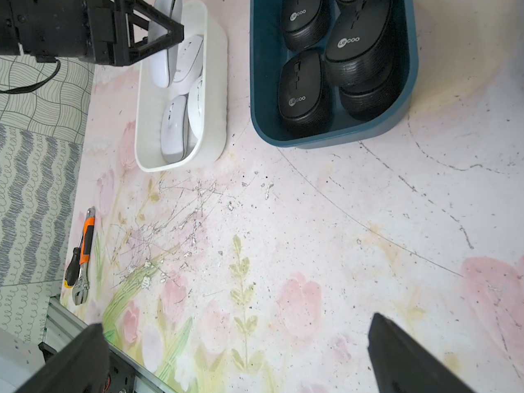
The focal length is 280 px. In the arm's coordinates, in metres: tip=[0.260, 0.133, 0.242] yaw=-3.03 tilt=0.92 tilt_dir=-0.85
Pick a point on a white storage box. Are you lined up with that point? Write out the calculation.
White storage box: at (213, 125)
Going straight down, the gripper lands at: (376, 285)
Offset right in the picture ≈ -0.186 m
Offset up in the picture ≈ 0.195 m
Picture right, in the arm's axes = (cos(yaw), sin(yaw)) = (cos(-3.03), sin(-3.03)) = (-0.994, -0.111)
Picture up, in the arm's axes = (-sin(yaw), cos(yaw)) = (0.111, -0.994)
Move = offset right · picture right + offset up · picture up = -0.186 · (-0.994, -0.111) + 0.195 · (0.111, -0.994) = (0.207, -0.173) m
Goal = tip + move = (0.260, 0.133) + (0.207, -0.173) = (0.467, -0.040) m
Length of the move = √(0.207² + (-0.173)²) = 0.270 m
Lined up (within 0.02 m)? 0.270 ≥ 0.02, so no
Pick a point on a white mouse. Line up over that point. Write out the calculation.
White mouse: at (175, 118)
Going straight down, the gripper lands at: (376, 285)
Offset right in the picture ≈ -0.278 m
Offset up in the picture ≈ 0.234 m
Picture right, in the arm's axes = (cos(yaw), sin(yaw)) = (cos(-3.03), sin(-3.03)) = (-0.994, -0.111)
Picture up, in the arm's axes = (-sin(yaw), cos(yaw)) = (0.111, -0.994)
Move = offset right · picture right + offset up · picture up = -0.278 · (-0.994, -0.111) + 0.234 · (0.111, -0.994) = (0.302, -0.202) m
Goal = tip + move = (0.260, 0.133) + (0.302, -0.202) = (0.562, -0.069) m
Length of the move = √(0.302² + (-0.202)²) = 0.363 m
Lined up before the move (within 0.02 m)? 0.363 ≥ 0.02, so no
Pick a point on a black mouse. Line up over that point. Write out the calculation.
Black mouse: at (307, 4)
Going straight down, the gripper lands at: (376, 285)
Offset right in the picture ≈ -0.035 m
Offset up in the picture ≈ 0.298 m
Picture right, in the arm's axes = (cos(yaw), sin(yaw)) = (cos(-3.03), sin(-3.03)) = (-0.994, -0.111)
Picture up, in the arm's axes = (-sin(yaw), cos(yaw)) = (0.111, -0.994)
Move = offset right · picture right + offset up · picture up = -0.035 · (-0.994, -0.111) + 0.298 · (0.111, -0.994) = (0.068, -0.292) m
Goal = tip + move = (0.260, 0.133) + (0.068, -0.292) = (0.328, -0.159) m
Length of the move = √(0.068² + (-0.292)²) = 0.300 m
Lined up before the move (within 0.02 m)? 0.300 ≥ 0.02, so no
